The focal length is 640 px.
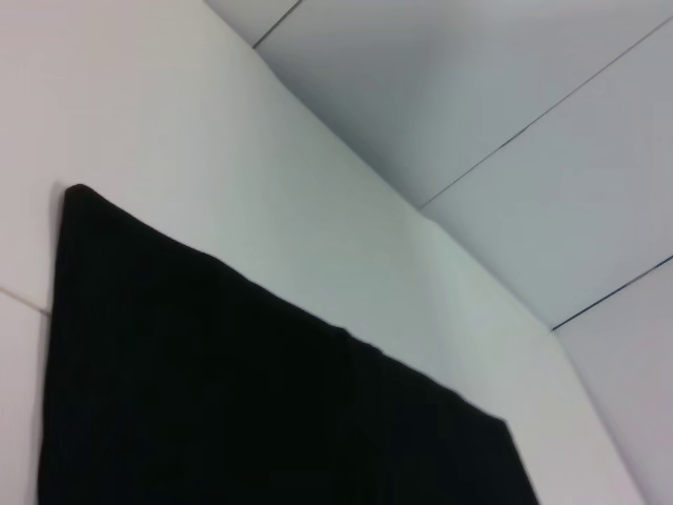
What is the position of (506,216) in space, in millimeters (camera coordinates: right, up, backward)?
(283, 64, -1030)

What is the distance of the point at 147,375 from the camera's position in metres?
0.331

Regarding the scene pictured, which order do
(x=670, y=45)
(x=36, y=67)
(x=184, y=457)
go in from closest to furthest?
(x=184, y=457)
(x=36, y=67)
(x=670, y=45)

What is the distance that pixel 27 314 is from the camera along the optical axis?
11.97 inches

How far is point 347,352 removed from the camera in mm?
519

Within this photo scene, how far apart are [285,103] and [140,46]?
10.43 inches

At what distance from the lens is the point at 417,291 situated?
2.523 ft

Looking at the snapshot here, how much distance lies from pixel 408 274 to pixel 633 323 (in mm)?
505

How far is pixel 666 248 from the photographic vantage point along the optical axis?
1.047 m

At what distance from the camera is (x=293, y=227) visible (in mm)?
601

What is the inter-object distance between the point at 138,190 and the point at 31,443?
0.211m

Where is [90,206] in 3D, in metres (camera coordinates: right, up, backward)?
(-0.139, 0.029, -0.377)

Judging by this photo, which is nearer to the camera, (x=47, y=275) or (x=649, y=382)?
(x=47, y=275)

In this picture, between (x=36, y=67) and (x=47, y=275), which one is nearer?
(x=47, y=275)

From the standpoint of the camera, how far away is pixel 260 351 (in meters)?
0.424

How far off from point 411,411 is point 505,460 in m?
0.149

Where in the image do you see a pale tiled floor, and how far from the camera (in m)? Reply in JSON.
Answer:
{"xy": [505, 95], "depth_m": 0.909}

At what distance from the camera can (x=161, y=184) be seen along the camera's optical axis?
465 mm
